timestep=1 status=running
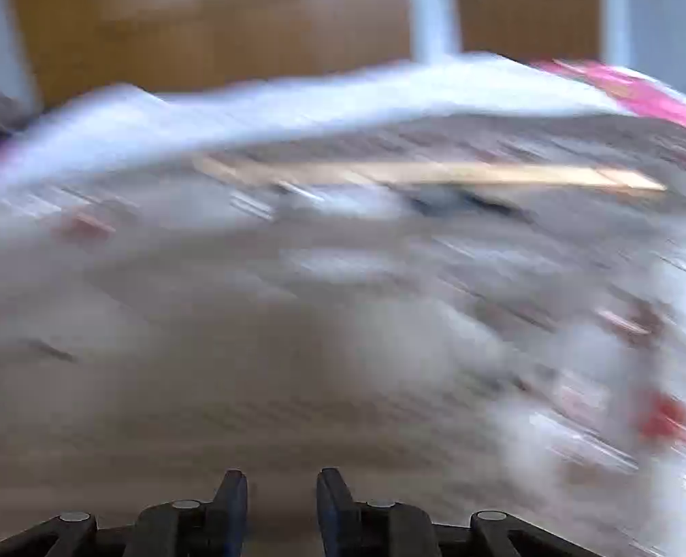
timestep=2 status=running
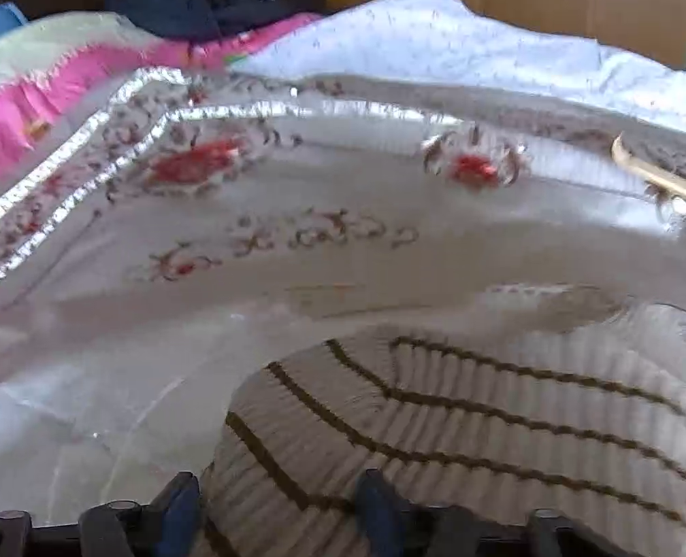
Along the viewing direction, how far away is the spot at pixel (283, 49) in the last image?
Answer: 74.7 cm
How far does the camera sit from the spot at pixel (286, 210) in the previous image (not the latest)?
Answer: 46.0 cm
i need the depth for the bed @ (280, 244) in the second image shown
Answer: 36.4 cm
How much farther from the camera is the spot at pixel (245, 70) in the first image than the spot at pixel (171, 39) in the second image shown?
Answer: 109.0 cm
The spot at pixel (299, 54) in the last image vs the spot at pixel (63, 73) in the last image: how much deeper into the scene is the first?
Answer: 12.3 cm
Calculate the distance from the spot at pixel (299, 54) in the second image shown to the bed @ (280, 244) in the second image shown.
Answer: 48.7 cm
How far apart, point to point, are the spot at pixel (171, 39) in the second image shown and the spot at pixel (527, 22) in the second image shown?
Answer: 141.7 cm
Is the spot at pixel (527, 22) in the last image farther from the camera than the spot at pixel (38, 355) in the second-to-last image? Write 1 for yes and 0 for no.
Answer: 1
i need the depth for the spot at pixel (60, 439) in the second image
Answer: 22.5 cm
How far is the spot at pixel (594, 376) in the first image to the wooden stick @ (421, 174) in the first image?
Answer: 30.1 cm
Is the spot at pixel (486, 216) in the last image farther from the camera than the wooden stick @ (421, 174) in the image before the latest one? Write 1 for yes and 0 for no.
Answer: 0
